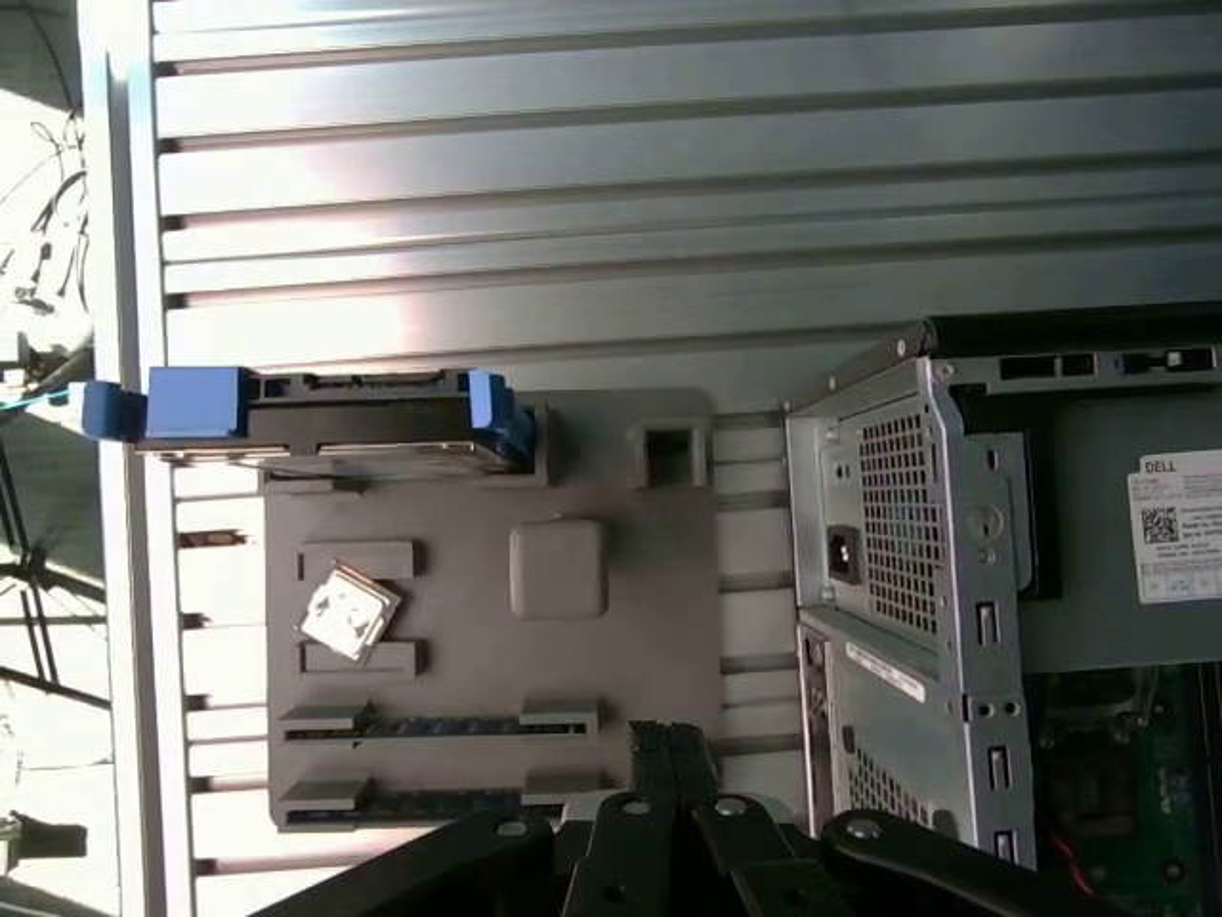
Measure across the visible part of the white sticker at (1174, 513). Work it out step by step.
Actual span ≈ 4.3 cm
Edge pixels: (1174, 453), (1174, 602)
Apparent span = 602 - 453 = 149 px
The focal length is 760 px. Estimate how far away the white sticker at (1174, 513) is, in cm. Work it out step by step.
Depth = focal length × actual span / apparent span = 760 × 4.3 / 149 = 21.9 cm
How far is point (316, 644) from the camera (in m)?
0.354
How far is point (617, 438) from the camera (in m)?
0.370
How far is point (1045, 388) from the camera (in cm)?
20.7
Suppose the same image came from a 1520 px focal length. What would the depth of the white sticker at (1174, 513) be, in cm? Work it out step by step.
Depth = focal length × actual span / apparent span = 1520 × 4.3 / 149 = 43.9 cm
